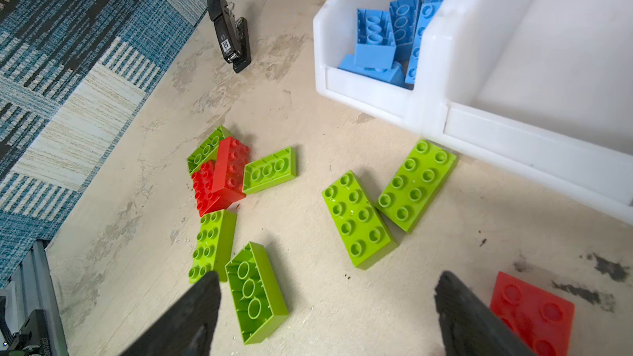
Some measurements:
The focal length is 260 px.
Q: Pushing a blind up over this picture from the bottom, which disappears first: the lime green lego @ (368, 238) or the red lego @ (535, 312)?
A: The red lego
Q: If the arm picks up the lime green lego @ (368, 238) and sets it down on the red lego @ (535, 312), is its sideways motion in the image rightward?
A: Yes
Q: To stop the red lego @ (535, 312) from being pushed sideways into the lime green lego @ (368, 238), which side of the red lego @ (535, 312) should a stopper go on, left or right, as the camera sees it?
A: Left
